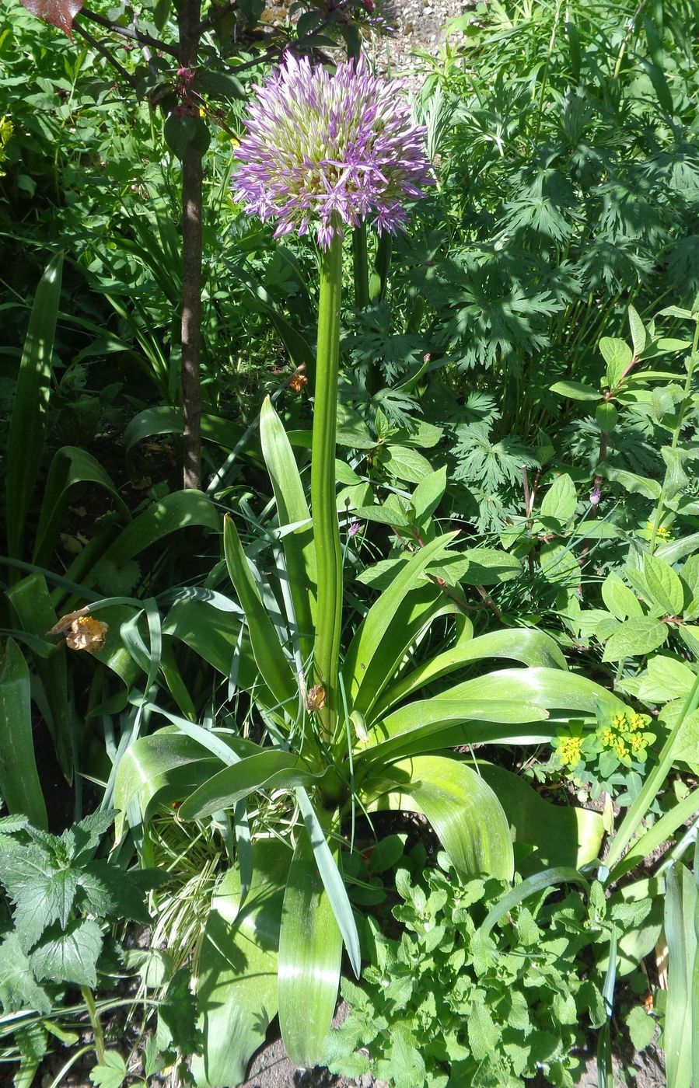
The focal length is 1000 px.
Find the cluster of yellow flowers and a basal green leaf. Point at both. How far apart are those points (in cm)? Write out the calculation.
Cluster of yellow flowers: at (606, 740), depth ≈ 81.0 cm
Basal green leaf: at (307, 960), depth ≈ 74.9 cm
Offset across the image ≈ 28.3 cm
Depth offset = 81.0 − 74.9 = 6.1 cm
Straight-line distance = √(offset across the image² + depth offset²) = √(28.3² + 6.1²) = 28.9 cm
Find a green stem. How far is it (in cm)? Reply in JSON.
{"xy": [328, 486], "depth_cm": 72.0}
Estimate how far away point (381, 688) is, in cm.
88.9
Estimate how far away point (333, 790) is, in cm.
88.7
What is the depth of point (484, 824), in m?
0.787
